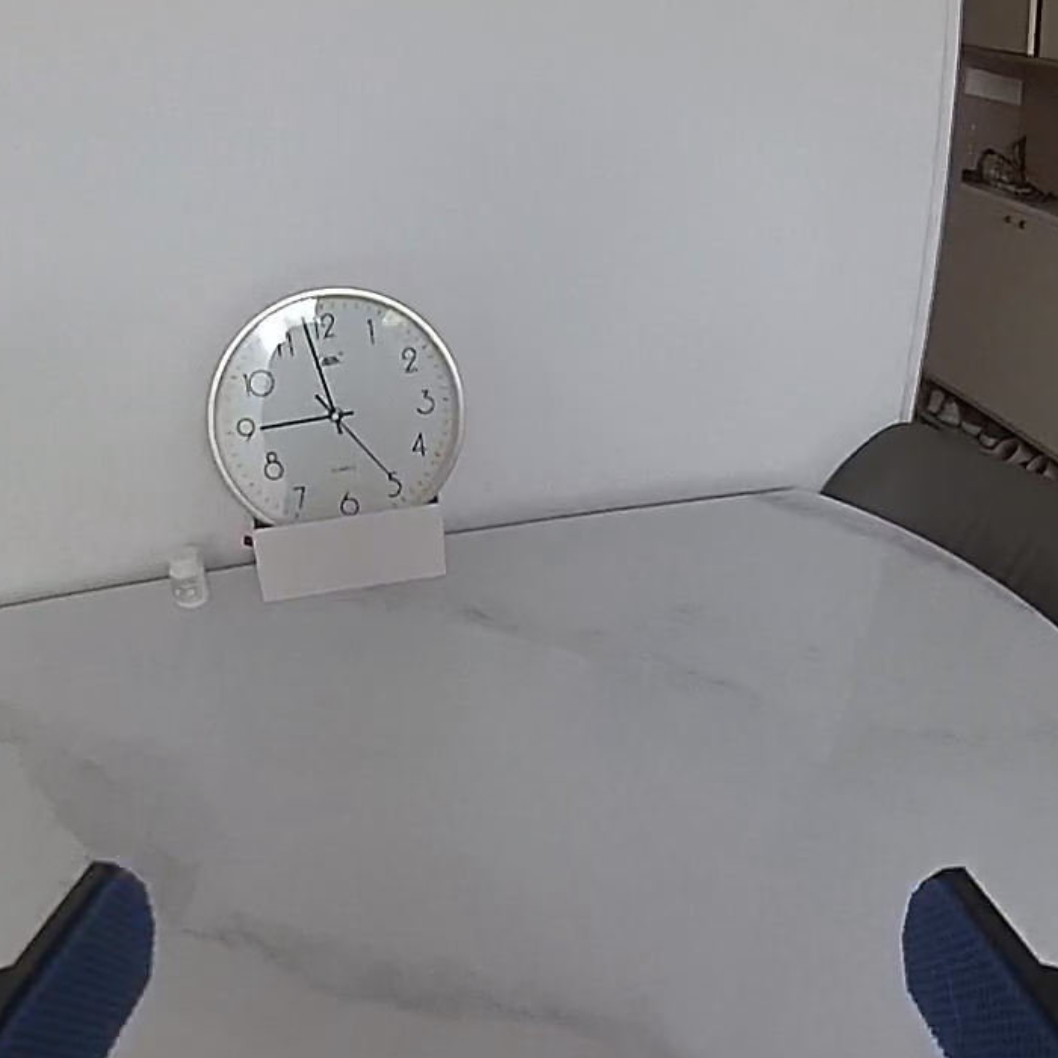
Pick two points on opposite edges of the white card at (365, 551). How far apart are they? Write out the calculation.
Real size ~ 19.2 cm
Endpoints: (256, 568), (445, 539)
Size in the image = sqrt((445 - 256)**2 + (568 - 539)**2) = 191 px
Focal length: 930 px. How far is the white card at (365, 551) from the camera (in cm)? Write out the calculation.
Distance from the camera = focal length * real size / size in the image = 930 * 19.2 / 191 = 93.5 cm
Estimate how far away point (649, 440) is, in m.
1.06
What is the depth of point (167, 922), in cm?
60.6
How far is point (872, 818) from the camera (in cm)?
68.5
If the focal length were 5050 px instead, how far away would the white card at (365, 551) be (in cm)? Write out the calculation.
Distance from the camera = focal length * real size / size in the image = 5050 * 19.2 / 191 = 507.6 cm
